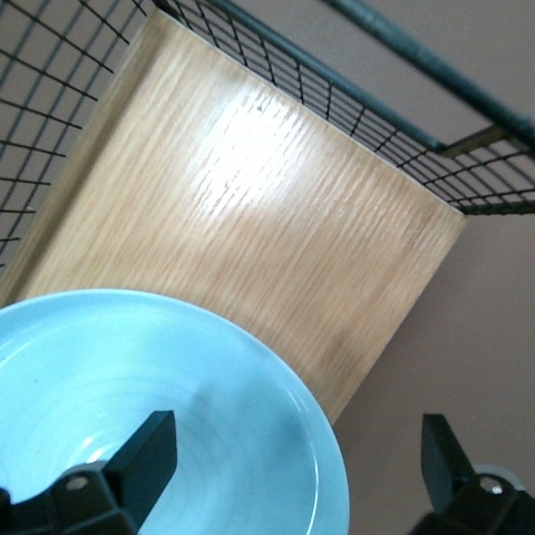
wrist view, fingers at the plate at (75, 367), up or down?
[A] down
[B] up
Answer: B
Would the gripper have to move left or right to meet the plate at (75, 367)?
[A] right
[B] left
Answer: B
